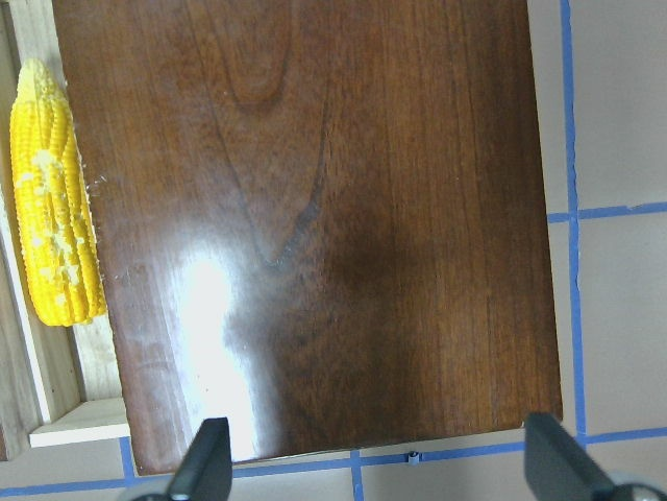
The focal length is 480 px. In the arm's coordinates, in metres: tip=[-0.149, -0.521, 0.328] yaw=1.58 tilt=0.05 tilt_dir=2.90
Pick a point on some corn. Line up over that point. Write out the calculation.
Corn: pixel (49, 190)
Spot straight below the gripper: (356, 337)
Offset right in the picture ≈ -0.198 m
Offset up in the picture ≈ 0.093 m
Picture right, in the arm's axes = (cos(yaw), sin(yaw)) = (cos(1.58), sin(1.58)) = (-0.009, 1.000)
Picture up, in the arm's axes = (-sin(yaw), cos(yaw)) = (-1.000, -0.009)
Move = offset right × picture right + offset up × picture up = -0.198 × (-0.009, 1.000) + 0.093 × (-1.000, -0.009) = (-0.091, -0.199) m
New position = tip + move = (-0.149, -0.521) + (-0.091, -0.199) = (-0.240, -0.720) m
Distance to move = √((-0.091)² + (-0.199)²) = 0.219 m
Lined up to begin with (within 0.02 m)? 0.219 ≥ 0.02, so no
